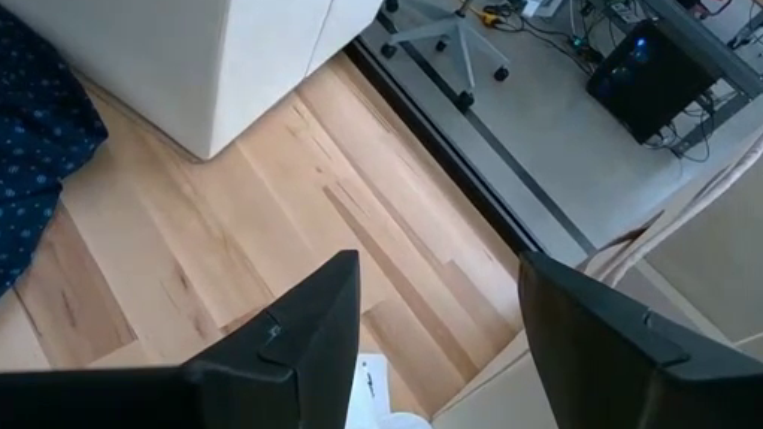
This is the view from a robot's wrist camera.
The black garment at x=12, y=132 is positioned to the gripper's left.
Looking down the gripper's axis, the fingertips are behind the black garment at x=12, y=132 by 7.3 inches.
